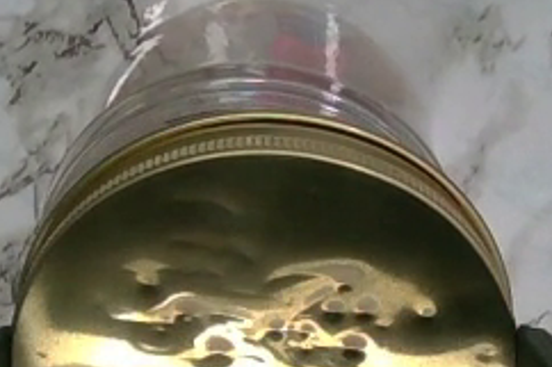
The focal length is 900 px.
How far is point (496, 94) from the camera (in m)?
0.217
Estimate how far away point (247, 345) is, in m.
0.138
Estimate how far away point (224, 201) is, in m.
0.128
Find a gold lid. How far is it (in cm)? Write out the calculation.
Location: (263, 352)
Edges: (14, 345), (512, 345)
Size in pixels = 512 - 14 = 498 px
Actual size ≈ 7.7 cm
Depth = focal length * actual size / size in pixels = 900 * 7.7 / 498 = 13.9 cm
